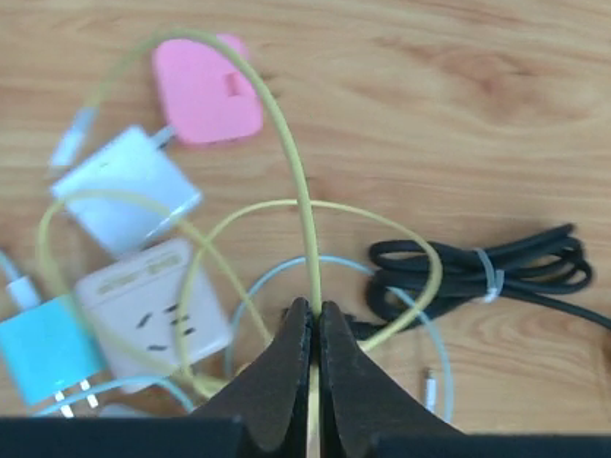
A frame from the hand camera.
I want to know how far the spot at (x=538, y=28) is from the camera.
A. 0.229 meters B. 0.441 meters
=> B
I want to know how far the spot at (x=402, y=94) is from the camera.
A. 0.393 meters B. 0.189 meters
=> A
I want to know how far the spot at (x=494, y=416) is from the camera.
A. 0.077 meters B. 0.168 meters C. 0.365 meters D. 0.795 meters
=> C
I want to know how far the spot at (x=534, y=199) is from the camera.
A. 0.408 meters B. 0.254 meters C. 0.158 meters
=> A
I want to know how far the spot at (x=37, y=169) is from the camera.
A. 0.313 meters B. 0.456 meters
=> A
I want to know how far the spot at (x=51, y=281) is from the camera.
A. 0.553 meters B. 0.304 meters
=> B
